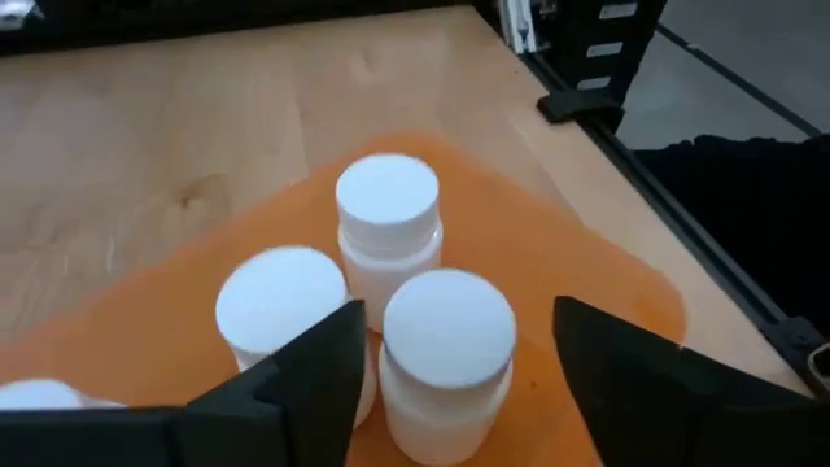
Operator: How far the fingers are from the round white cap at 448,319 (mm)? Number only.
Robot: 4
